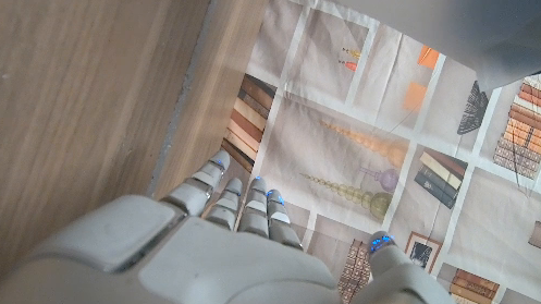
Prompt: Distance from camera to point (384, 63): does it exceed 1000 millimeters? (Y/N)
Response: N

Prompt: Let me know the depth of point (345, 40). I need it in millimeters.
Response: approx. 540 millimeters

Prompt: Nearer to camera: point (17, 2), or point (492, 97)?
Response: point (17, 2)

